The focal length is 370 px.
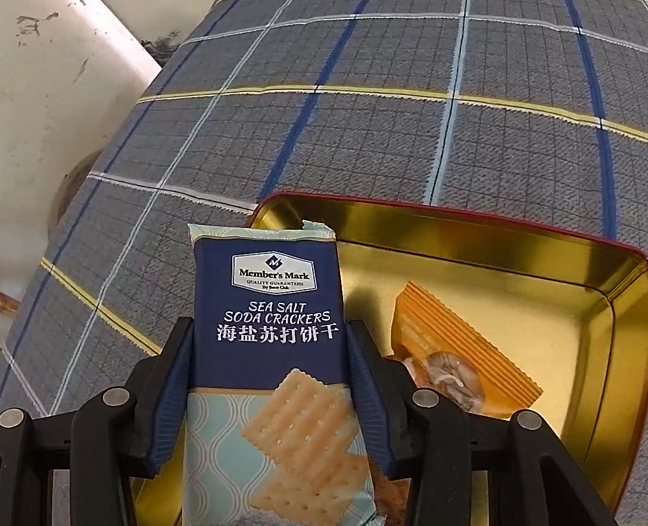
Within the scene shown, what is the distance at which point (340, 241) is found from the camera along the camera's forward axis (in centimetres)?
19.4

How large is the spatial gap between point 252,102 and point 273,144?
6.3 cm

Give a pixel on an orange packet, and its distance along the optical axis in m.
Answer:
(464, 353), 0.123 m

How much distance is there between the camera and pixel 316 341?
117mm

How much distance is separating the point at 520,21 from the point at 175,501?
40.4 cm

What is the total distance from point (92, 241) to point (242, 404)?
0.263 m

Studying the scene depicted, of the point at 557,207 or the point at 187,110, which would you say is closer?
the point at 557,207

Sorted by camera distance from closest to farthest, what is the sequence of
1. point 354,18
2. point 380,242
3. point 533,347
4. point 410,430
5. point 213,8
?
1. point 410,430
2. point 533,347
3. point 380,242
4. point 354,18
5. point 213,8

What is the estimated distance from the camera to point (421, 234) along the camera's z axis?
15.5 centimetres

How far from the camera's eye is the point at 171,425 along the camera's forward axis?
0.267 ft

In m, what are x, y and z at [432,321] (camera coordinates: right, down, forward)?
(0.041, 0.022, 0.132)

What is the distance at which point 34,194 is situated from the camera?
66.3 cm

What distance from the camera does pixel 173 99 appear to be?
33.0 cm

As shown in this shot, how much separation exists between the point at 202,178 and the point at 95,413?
0.722 ft

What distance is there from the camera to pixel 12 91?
0.532 metres

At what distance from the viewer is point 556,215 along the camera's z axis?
0.534 feet

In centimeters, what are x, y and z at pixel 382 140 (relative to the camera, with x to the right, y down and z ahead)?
(3.8, -7.5, 21.9)

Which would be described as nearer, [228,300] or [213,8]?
[228,300]
